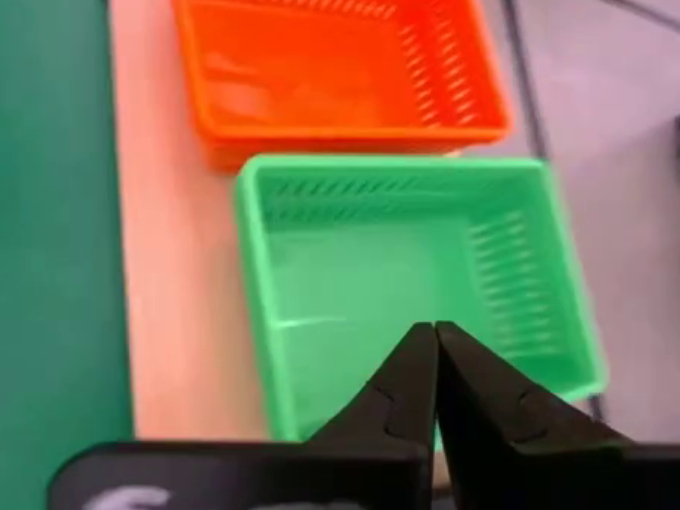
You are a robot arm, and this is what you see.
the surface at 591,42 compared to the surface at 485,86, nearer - The surface at 485,86.
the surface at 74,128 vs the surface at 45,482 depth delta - 0.039 metres.
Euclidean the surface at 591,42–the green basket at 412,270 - 2.151 metres.
